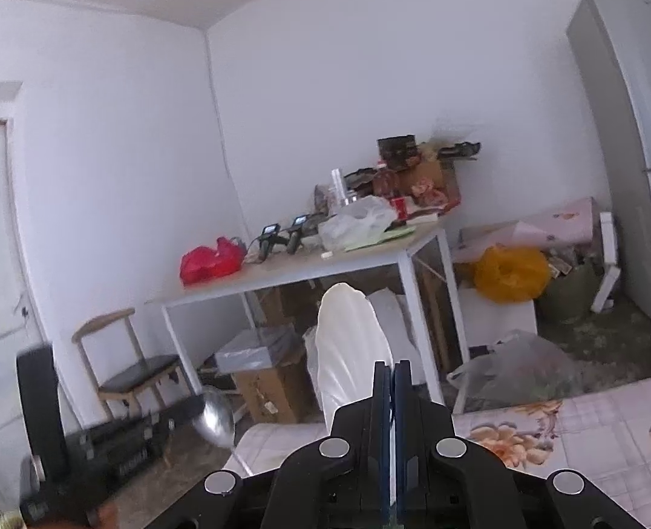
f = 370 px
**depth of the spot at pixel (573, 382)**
1.00 metres

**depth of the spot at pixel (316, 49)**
2.26 metres

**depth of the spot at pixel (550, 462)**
0.34 metres

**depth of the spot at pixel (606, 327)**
1.41 metres

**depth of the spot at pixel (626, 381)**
0.97 metres

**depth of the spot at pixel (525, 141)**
1.79 metres

